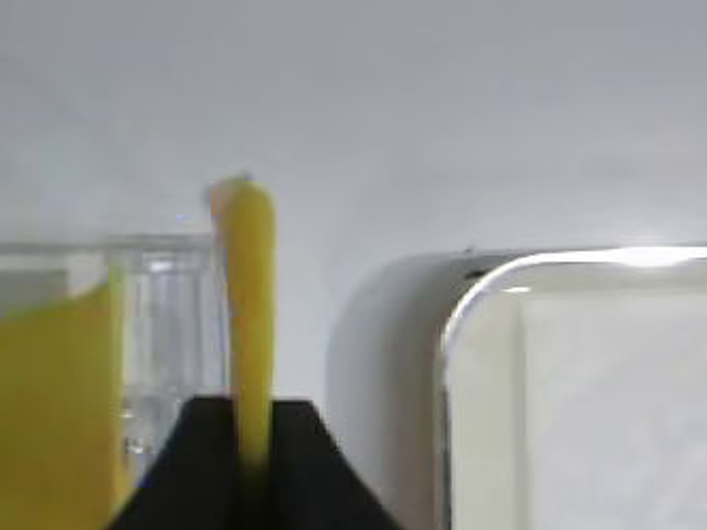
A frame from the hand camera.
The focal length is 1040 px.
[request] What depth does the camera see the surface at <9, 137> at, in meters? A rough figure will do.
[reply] around 0.24 m
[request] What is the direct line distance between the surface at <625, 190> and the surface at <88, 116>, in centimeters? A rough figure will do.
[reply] around 15 cm
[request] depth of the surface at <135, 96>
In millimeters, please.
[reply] around 252 mm
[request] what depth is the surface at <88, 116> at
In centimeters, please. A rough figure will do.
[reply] around 25 cm
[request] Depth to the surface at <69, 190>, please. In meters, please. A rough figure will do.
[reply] around 0.25 m
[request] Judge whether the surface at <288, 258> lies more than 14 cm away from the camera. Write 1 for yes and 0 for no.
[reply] 1
